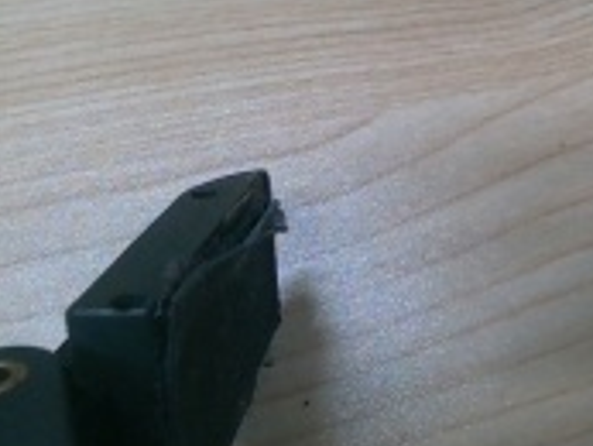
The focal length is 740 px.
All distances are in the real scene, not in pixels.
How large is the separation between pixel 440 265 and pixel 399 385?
1.9 cm

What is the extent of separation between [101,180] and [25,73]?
0.090 ft

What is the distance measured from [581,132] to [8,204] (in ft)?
0.302

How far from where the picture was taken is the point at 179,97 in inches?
5.16

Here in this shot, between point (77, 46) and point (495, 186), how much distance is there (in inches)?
3.09

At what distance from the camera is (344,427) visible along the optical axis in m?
0.102

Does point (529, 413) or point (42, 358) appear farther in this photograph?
point (529, 413)

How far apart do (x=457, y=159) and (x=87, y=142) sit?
0.200 feet

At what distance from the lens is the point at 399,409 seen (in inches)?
4.01

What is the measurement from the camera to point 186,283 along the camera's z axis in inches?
2.89

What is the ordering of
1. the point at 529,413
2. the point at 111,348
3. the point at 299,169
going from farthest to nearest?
the point at 299,169
the point at 529,413
the point at 111,348

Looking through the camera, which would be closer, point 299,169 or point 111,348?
point 111,348

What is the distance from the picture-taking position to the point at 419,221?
0.114m

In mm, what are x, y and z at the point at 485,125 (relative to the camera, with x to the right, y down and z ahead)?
(31, -16, 119)

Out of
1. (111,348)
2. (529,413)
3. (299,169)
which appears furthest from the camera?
(299,169)

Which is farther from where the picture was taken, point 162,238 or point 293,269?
point 293,269

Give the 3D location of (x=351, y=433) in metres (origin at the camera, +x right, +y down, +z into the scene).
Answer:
(0.008, 0.028, 0.102)

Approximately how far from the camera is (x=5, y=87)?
13.8 cm

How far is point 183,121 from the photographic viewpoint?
129 mm

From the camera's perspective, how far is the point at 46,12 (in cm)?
14.4

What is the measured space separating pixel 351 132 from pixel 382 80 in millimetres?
12

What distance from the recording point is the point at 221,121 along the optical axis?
128 millimetres

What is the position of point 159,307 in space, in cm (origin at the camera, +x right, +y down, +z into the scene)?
(-1.2, 0.7, 7.0)
